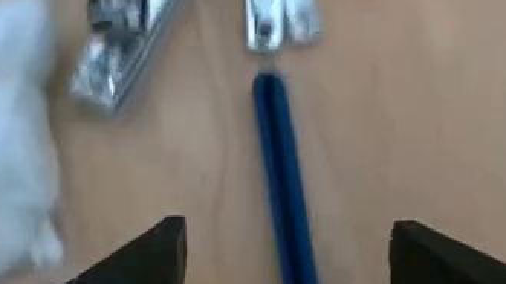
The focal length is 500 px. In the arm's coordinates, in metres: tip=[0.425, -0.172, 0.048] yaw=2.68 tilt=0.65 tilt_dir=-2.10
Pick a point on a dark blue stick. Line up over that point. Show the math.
Dark blue stick: pixel (289, 234)
Going straight down, the gripper lands at: (266, 252)
Error right in the image ~ 0.006 m
Error up in the image ~ 0.004 m
Image right, in the arm's axes = (cos(yaw), sin(yaw)) = (cos(2.68), sin(2.68)) = (-0.895, 0.445)
Image up, in the arm's axes = (-sin(yaw), cos(yaw)) = (-0.445, -0.895)
Move = error right * image right + error up * image up = 0.006 * (-0.895, 0.445) + 0.004 * (-0.445, -0.895) = (-0.007, -0.001) m
New position = tip + move = (0.425, -0.172) + (-0.007, -0.001) = (0.418, -0.173) m
Distance to move = sqrt((-0.007)**2 + (-0.001)**2) = 0.007 m
Already lined up (within 0.02 m)? 0.007 < 0.02, so yes
